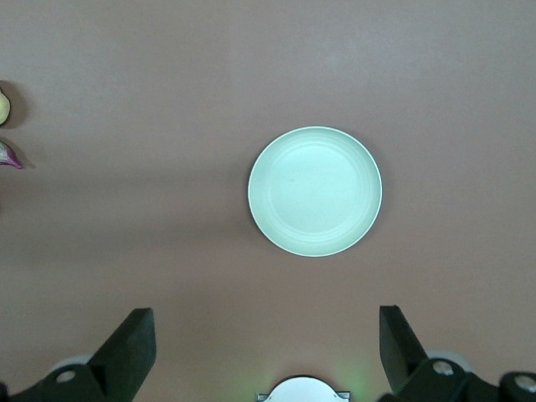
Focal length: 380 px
(1) What does the pale green plate measure across?
Solution: 22.4 centimetres
